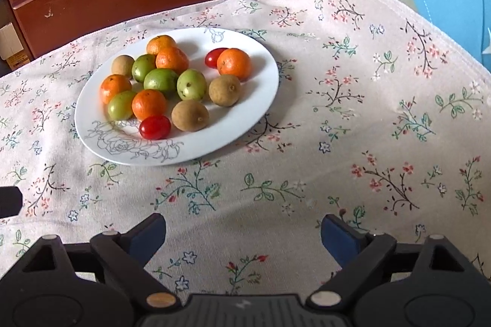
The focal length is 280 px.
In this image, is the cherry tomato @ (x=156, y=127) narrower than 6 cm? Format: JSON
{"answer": true}

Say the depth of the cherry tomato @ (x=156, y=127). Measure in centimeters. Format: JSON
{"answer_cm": 21.4}

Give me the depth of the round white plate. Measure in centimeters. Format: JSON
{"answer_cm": 21.5}

